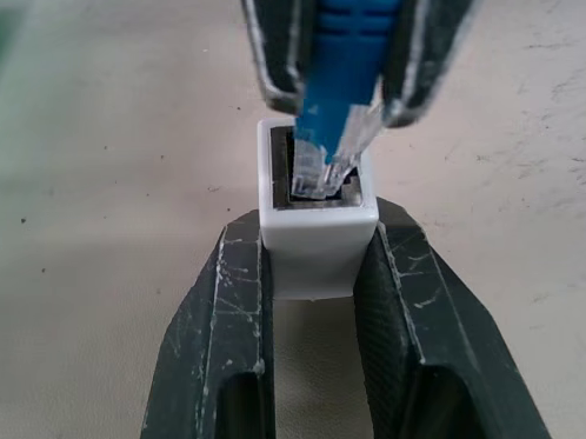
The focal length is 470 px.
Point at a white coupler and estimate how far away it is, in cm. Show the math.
Location: (317, 233)
Edges: (259, 209), (378, 209)
Size in pixels = 378 − 259 = 119 px
Physical size ≈ 1.9 cm
Distance from the camera = focal length × physical size / size in pixels = 470 × 1.9 / 119 = 7.5 cm
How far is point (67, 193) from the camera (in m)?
0.117
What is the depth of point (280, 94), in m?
0.056
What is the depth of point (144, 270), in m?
0.105
